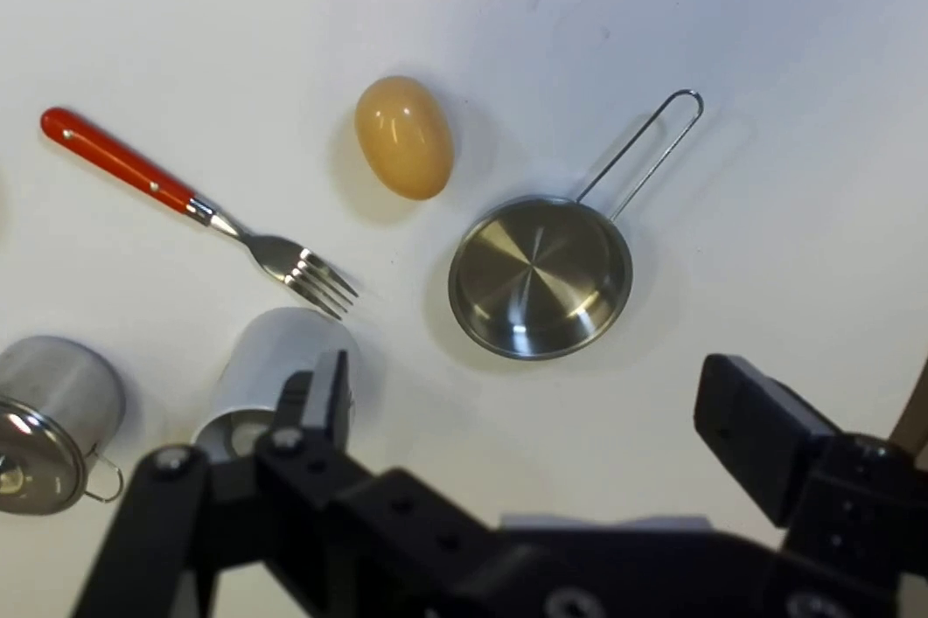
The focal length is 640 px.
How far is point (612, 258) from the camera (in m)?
0.344
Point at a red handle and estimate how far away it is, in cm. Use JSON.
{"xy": [66, 127], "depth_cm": 33.8}
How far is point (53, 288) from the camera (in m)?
0.397
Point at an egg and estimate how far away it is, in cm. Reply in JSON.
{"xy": [404, 135], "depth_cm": 30.6}
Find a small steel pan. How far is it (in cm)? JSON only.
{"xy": [540, 269], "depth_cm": 35.0}
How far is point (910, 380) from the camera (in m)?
0.396
